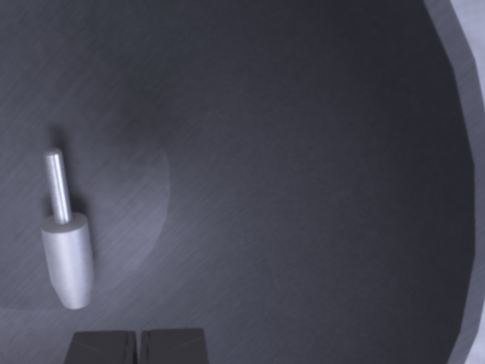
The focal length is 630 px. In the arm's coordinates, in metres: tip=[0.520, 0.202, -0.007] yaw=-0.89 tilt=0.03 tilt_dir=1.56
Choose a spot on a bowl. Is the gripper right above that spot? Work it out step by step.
Bowl: at (184, 185)
Spot straight below the gripper: (155, 239)
Gap right in the picture ~ 0.007 m
Gap up in the picture ~ 0.014 m
Picture right, in the arm's axes = (cos(yaw), sin(yaw)) = (cos(-0.89), sin(-0.89)) = (0.629, -0.777)
Picture up, in the arm's axes = (-sin(yaw), cos(yaw)) = (0.777, 0.629)
Move = gap right * picture right + gap up * picture up = 0.007 * (0.629, -0.777) + 0.014 * (0.777, 0.629) = (0.015, 0.003) m
Goal = tip + move = (0.520, 0.202) + (0.015, 0.003) = (0.535, 0.205) m
Distance to move = sqrt(0.015**2 + 0.003**2) = 0.015 m
Lined up (within 0.02 m)? 0.015 < 0.02, so yes
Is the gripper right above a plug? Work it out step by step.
Plug: at (67, 240)
Spot straight below the gripper: (155, 239)
Gap right in the picture ~ -0.019 m
Gap up in the picture ~ 0.005 m
Picture right, in the arm's axes = (cos(yaw), sin(yaw)) = (cos(-0.89), sin(-0.89)) = (0.629, -0.777)
Picture up, in the arm's axes = (-sin(yaw), cos(yaw)) = (0.777, 0.629)
Move = gap right * picture right + gap up * picture up = -0.019 * (0.629, -0.777) + 0.005 * (0.777, 0.629) = (-0.008, 0.018) m
Goal = tip + move = (0.520, 0.202) + (-0.008, 0.018) = (0.512, 0.220) m
Distance to move = sqrt((-0.008)**2 + 0.018**2) = 0.01970 m
Lined up (within 0.02 m)? 0.01970 < 0.02, so yes
